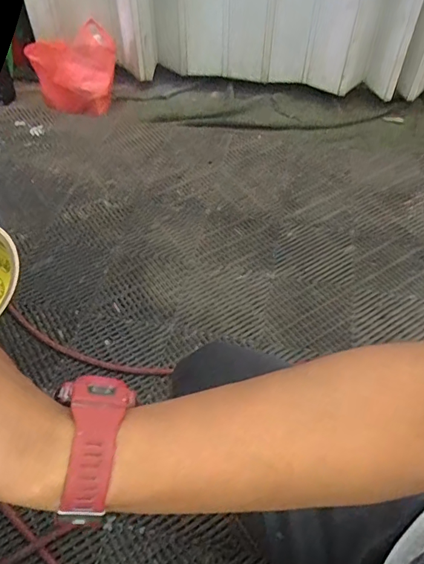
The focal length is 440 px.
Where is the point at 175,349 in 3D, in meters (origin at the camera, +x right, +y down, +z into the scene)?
(-0.078, 0.145, 0.942)

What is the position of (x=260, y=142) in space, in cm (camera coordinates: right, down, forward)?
(15.9, -45.7, 145.2)

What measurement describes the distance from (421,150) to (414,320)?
72.0 centimetres

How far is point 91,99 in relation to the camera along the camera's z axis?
4.969ft

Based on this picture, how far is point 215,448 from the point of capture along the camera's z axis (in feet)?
0.763

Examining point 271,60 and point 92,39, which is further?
point 271,60

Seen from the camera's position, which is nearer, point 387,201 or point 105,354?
point 105,354

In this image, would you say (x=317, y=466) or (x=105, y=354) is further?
(x=105, y=354)

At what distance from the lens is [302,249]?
1.136 m

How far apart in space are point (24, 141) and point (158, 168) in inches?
17.75

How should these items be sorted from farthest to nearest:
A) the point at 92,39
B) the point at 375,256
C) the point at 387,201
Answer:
the point at 92,39, the point at 387,201, the point at 375,256

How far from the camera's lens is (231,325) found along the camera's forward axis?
3.243ft

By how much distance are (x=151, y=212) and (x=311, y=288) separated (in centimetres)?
49.1

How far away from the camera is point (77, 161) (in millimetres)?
1356

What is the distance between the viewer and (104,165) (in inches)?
52.97

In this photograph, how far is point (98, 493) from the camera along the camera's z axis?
216 mm

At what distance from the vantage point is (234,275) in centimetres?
108.2

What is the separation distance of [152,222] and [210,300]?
307 mm

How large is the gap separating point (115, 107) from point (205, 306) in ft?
3.090

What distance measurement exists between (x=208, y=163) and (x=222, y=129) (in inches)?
7.49

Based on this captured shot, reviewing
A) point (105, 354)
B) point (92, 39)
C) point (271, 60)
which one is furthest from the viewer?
point (271, 60)

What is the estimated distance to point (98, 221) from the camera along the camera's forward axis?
47.49 inches

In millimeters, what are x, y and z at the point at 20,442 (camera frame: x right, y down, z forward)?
(-90, 76, 208)
